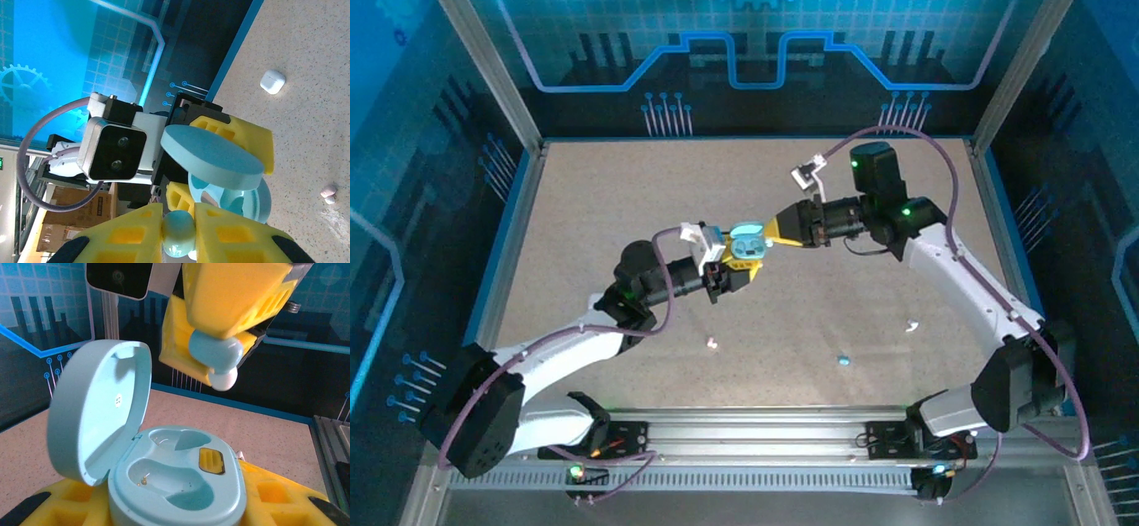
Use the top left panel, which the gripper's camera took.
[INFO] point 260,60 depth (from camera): 53.3 centimeters.
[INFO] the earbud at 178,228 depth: 8.3 centimeters.
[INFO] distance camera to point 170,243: 8.4 centimeters.
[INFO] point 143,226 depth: 7.0 centimeters.
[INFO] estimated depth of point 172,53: 68.5 centimeters.
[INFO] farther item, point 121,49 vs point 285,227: Point 121,49.
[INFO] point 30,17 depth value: 56.1 centimeters.
